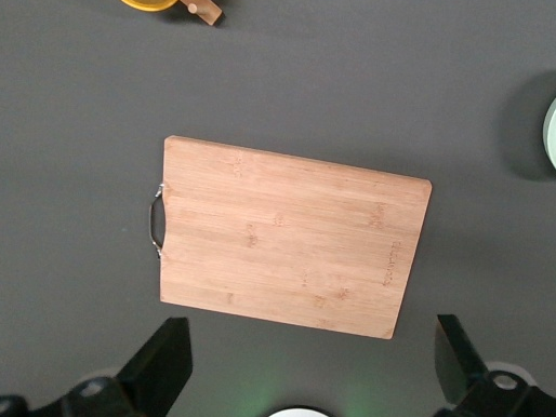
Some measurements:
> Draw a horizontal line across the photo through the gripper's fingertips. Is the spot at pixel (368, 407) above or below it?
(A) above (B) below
(B) below
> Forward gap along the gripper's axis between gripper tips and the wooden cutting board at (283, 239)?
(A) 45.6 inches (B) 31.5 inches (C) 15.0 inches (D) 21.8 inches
(C) 15.0 inches
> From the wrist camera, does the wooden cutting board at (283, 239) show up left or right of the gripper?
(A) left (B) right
(A) left
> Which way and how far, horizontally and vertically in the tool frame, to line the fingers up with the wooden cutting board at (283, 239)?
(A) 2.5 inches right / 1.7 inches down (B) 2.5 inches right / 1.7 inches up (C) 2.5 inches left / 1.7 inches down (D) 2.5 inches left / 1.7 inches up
(C) 2.5 inches left / 1.7 inches down
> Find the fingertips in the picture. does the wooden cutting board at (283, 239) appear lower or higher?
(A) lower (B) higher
(B) higher
